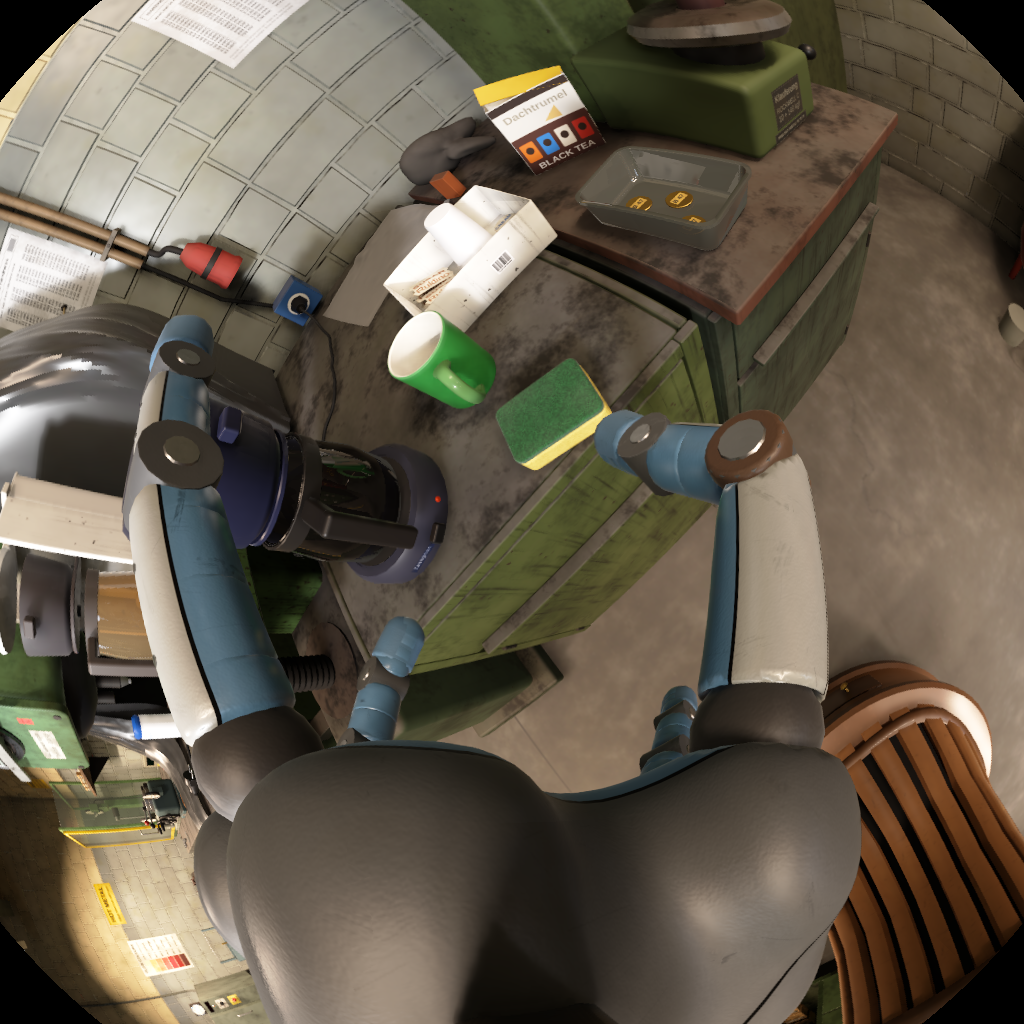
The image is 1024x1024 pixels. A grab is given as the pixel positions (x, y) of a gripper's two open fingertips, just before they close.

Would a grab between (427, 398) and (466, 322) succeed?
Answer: Yes

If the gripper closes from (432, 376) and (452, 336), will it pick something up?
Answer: No

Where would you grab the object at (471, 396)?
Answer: [[426, 397], [458, 320]]

